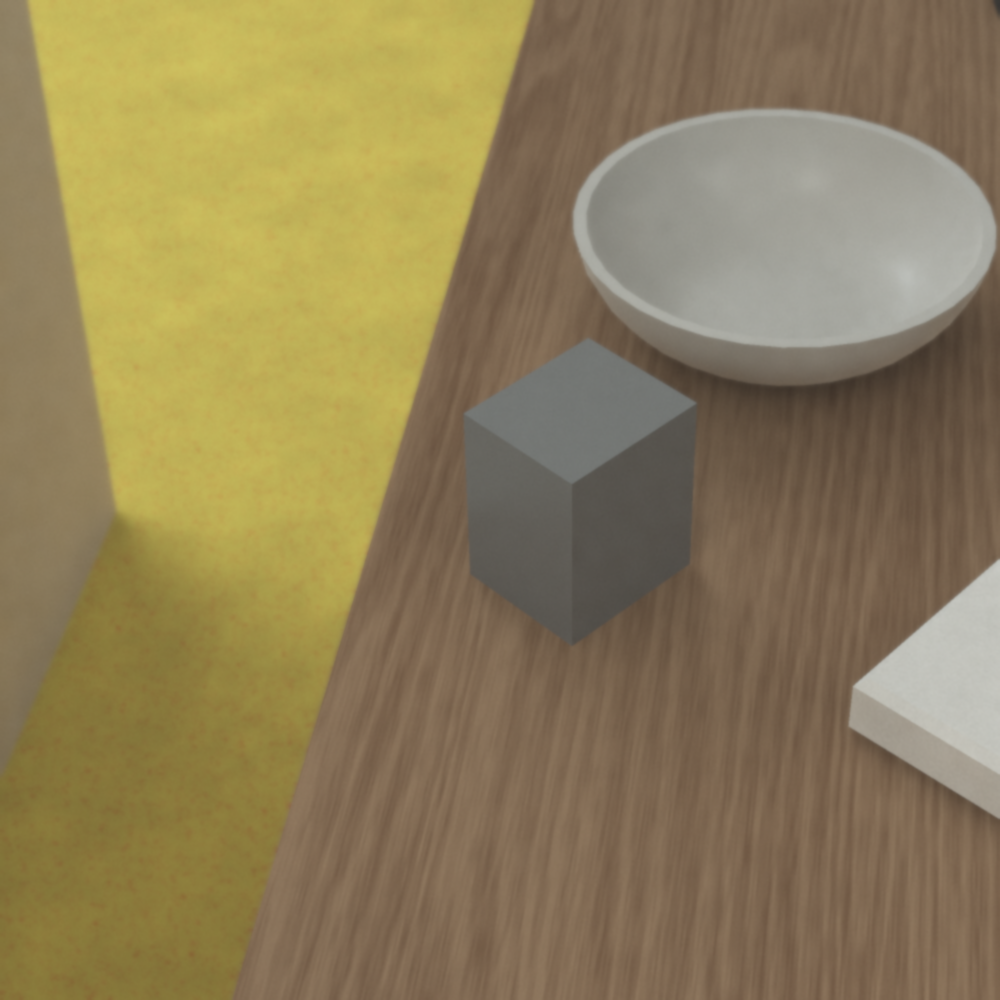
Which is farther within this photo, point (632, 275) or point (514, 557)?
point (632, 275)

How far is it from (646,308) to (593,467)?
7.4 centimetres

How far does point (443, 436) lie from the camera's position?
0.52 meters

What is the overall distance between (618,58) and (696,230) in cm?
9.7

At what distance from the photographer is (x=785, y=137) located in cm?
56.7

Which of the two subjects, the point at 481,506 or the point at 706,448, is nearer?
the point at 481,506

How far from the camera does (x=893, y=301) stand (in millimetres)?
545

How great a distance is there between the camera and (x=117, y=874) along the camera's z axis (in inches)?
48.84

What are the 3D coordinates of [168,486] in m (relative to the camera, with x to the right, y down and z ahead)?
(-0.213, -0.009, 1.482)

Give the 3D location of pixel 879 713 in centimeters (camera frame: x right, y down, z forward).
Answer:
(7.2, 4.0, 43.8)

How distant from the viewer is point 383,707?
1.496 ft

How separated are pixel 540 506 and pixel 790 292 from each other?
12.7cm

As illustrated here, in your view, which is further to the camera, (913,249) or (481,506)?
(913,249)

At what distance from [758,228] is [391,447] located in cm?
94.9

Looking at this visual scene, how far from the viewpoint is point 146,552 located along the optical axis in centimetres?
143.5

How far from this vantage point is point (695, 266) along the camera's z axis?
0.56 metres

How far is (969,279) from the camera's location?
0.51m
